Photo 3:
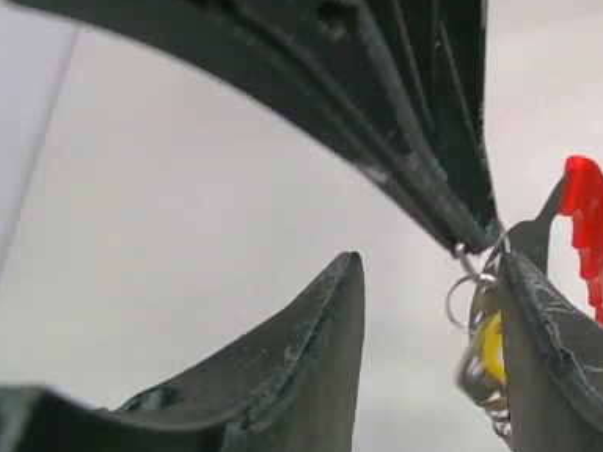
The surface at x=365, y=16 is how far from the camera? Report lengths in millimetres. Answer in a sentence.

I'd estimate 123 millimetres.

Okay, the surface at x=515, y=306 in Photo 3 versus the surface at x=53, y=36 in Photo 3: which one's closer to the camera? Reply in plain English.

The surface at x=515, y=306 in Photo 3, by the look of it.

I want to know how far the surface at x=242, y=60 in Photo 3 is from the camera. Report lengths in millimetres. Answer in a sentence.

Its depth is about 135 millimetres.

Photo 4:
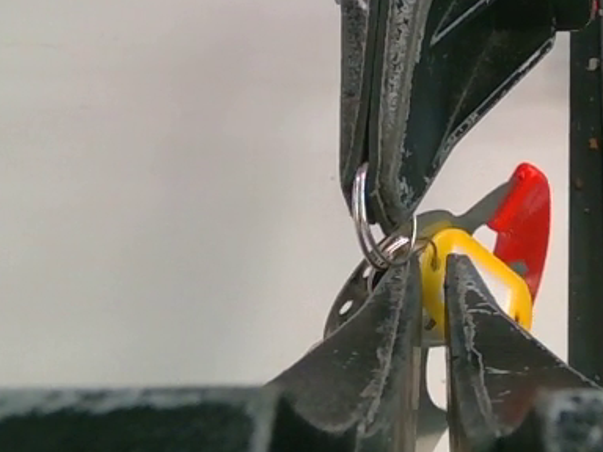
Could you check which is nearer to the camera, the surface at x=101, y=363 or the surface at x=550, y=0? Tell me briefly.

the surface at x=550, y=0

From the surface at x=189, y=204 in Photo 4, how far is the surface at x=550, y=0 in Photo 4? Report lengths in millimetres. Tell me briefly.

About 448 millimetres.

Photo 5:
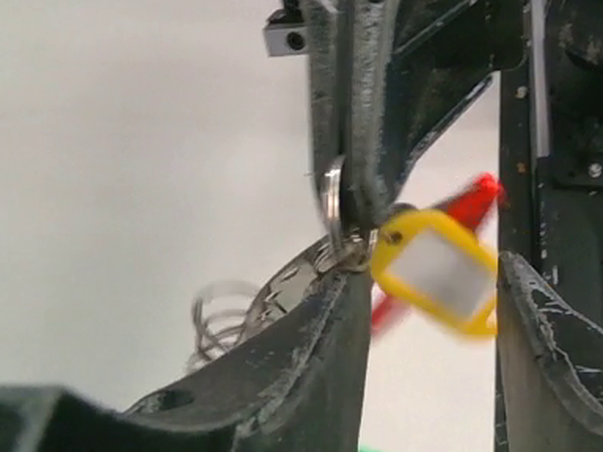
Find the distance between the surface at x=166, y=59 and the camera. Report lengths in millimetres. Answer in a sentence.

Its depth is about 681 millimetres.

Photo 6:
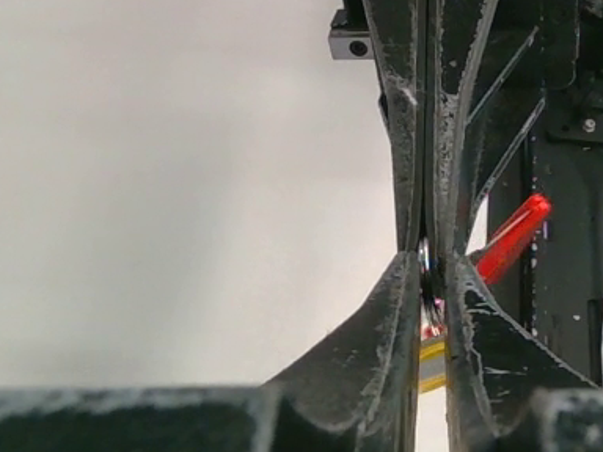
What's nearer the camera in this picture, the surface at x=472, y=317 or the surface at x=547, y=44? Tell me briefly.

The surface at x=472, y=317, by the look of it.

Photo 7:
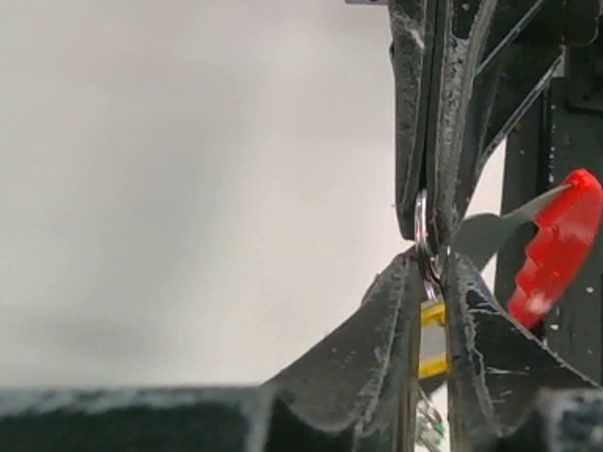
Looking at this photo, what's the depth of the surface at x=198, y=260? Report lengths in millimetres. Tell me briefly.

Maybe 486 millimetres.

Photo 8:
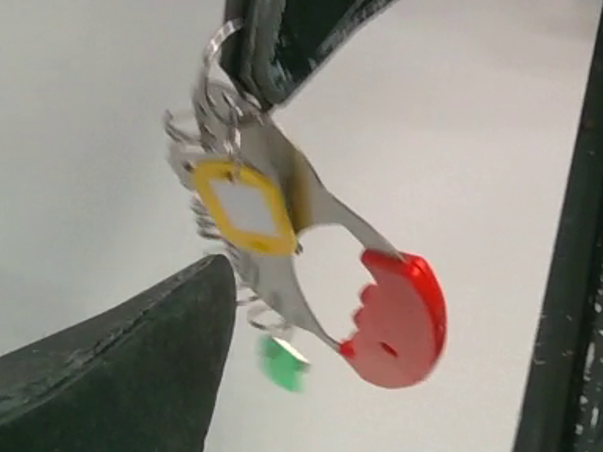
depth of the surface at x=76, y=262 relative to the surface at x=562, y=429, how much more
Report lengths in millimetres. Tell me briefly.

Just about 98 millimetres.

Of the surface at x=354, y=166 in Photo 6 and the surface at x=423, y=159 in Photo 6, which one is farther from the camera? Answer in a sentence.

The surface at x=354, y=166 in Photo 6 is the more distant one.

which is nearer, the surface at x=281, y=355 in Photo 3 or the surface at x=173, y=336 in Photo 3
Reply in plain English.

The surface at x=281, y=355 in Photo 3, by the look of it.

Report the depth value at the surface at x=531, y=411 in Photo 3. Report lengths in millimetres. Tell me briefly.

95 millimetres from the camera.

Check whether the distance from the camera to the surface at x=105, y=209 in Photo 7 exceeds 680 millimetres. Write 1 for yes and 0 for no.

0

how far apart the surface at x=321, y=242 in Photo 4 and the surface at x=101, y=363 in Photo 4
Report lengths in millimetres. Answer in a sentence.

I'd say 177 millimetres.

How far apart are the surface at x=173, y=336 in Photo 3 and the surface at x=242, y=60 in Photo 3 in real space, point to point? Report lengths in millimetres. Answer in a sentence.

I'd say 486 millimetres.

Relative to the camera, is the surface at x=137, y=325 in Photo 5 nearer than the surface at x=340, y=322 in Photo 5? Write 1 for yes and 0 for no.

0

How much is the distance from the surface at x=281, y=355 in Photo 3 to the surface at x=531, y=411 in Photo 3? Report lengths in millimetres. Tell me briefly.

About 37 millimetres apart.

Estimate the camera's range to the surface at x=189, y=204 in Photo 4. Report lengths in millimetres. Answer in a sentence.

It's 582 millimetres away.

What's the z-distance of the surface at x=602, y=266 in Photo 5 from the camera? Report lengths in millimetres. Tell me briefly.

Roughly 487 millimetres from the viewpoint.

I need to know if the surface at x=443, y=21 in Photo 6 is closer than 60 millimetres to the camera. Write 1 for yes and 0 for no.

0

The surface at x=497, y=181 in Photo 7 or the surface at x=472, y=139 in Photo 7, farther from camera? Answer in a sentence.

The more distant is the surface at x=497, y=181 in Photo 7.

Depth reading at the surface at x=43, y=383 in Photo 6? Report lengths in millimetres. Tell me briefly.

Roughly 476 millimetres from the viewpoint.

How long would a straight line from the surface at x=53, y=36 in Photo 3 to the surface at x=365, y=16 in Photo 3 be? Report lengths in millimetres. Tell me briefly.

817 millimetres or so.

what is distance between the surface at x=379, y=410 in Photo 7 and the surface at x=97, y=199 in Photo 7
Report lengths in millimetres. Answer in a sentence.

That's roughly 466 millimetres.

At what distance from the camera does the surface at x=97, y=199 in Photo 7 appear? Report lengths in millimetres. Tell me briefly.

514 millimetres from the camera.

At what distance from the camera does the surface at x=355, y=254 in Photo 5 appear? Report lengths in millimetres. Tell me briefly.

Around 134 millimetres.

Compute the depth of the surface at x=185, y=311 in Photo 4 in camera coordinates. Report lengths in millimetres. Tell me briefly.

About 529 millimetres.

